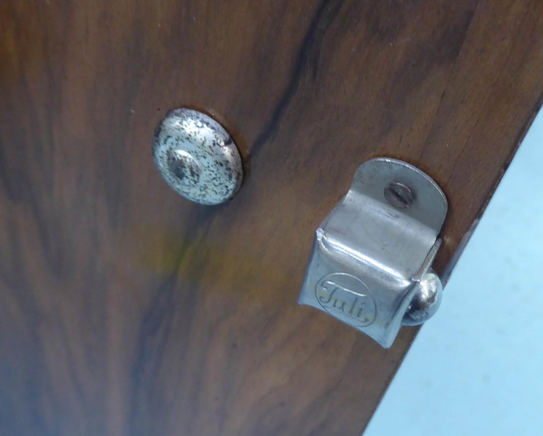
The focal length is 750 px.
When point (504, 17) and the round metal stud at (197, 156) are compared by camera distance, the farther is the round metal stud at (197, 156).
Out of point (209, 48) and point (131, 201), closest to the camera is point (209, 48).
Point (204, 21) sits 0.143m from the camera.
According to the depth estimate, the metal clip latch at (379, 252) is 0.140m from the camera.
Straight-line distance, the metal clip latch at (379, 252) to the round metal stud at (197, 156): 0.042m.
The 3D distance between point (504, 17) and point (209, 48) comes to 0.055m.
